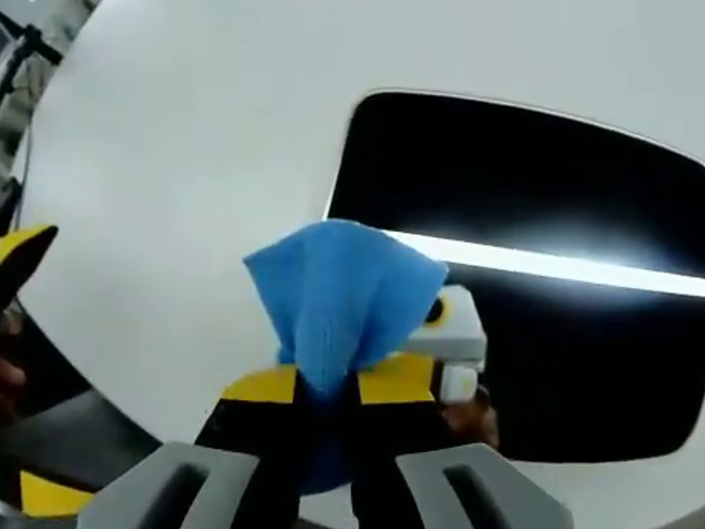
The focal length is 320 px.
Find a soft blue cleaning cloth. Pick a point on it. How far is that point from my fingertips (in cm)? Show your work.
Where the fingertips would meet: pixel (337, 355), depth ~ 12.8 cm
Soft blue cleaning cloth: pixel (345, 292), depth ~ 10.2 cm
Forward = object depth - fingertip depth = 10.2 - 12.8 = -2.6 cm
Right of the fingertips ~ 0.0 cm
Down from the fingertips ~ -3.3 cm
Total distance = sqrt(forward**2 + right**2 + down**2) = sqrt((-2.6)**2 + 0.0**2 + (-3.3)**2) = 4.2 cm
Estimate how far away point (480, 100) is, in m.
0.135
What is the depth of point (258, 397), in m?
0.080
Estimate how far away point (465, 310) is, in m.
0.115
